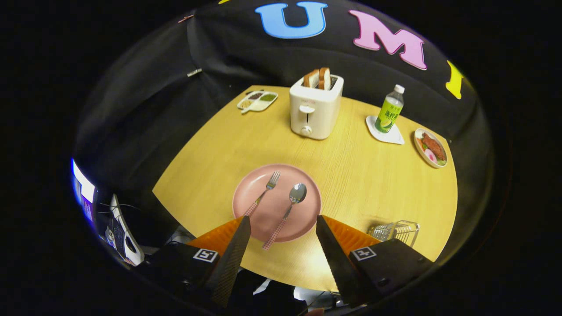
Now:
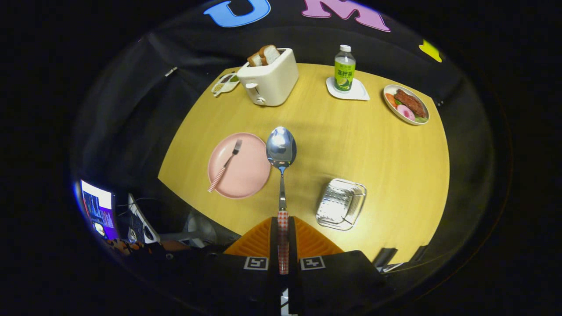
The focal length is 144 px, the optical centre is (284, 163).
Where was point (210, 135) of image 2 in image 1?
[233, 157]
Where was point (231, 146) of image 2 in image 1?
[267, 177]
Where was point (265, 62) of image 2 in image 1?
[322, 86]
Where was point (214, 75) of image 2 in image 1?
[237, 89]
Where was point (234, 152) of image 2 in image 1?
[270, 185]
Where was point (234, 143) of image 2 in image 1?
[271, 175]
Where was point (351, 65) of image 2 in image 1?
[400, 108]
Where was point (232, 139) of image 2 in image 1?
[269, 169]
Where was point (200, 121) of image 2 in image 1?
[221, 137]
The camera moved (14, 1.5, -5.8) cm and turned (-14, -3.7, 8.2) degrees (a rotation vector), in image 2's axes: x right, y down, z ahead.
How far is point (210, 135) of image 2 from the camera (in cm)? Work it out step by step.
Match in image 1: (233, 157)
Lens distortion: too large to triangulate
Estimated depth ≈ 48.1 cm
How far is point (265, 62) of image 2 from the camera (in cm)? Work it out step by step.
Match in image 1: (322, 86)
Lens distortion: too large to triangulate
Estimated depth ≈ 31.7 cm
